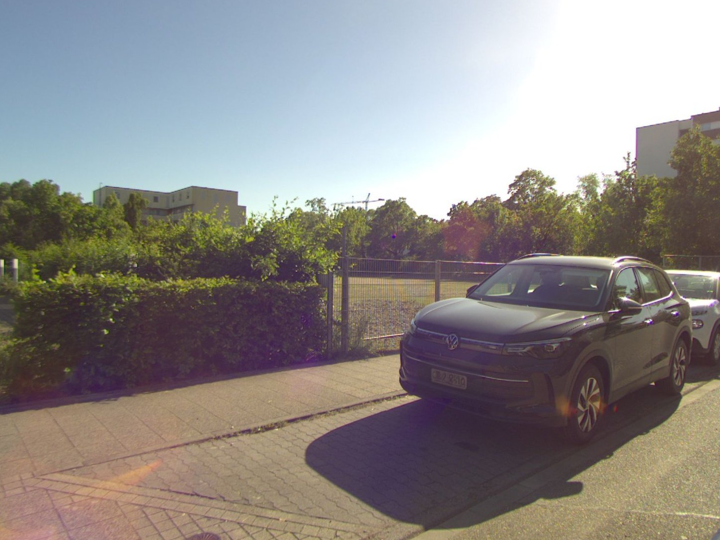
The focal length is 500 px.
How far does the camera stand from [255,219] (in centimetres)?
871

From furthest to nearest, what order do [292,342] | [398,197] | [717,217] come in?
1. [398,197]
2. [717,217]
3. [292,342]

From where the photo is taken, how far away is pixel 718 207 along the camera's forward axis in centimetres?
2449

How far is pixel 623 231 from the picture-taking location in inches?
1916

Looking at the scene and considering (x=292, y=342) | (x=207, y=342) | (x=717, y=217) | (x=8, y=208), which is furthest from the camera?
(x=8, y=208)

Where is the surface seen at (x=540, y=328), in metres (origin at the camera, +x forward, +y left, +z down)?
(4.14, -1.49, 0.46)

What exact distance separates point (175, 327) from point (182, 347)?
0.25m

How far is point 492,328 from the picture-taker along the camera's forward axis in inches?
171

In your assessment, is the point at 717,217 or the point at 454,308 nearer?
the point at 454,308

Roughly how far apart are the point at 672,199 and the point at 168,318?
28.0 metres

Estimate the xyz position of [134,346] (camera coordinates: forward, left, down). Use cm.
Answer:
(589, 270, 88)

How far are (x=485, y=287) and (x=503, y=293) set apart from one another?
0.24 m

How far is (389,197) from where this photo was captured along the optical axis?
7747 cm

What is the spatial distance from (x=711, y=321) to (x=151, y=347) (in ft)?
27.1

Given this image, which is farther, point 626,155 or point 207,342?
point 626,155

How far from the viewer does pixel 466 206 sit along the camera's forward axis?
2747 inches

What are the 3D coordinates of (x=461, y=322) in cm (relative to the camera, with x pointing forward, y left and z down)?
(452, -92, 46)

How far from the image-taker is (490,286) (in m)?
5.94

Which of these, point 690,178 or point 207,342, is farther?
point 690,178

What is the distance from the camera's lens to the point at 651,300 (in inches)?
216

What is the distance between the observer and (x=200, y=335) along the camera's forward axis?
6100mm

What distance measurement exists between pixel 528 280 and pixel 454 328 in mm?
2471

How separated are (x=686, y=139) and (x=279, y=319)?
100 ft
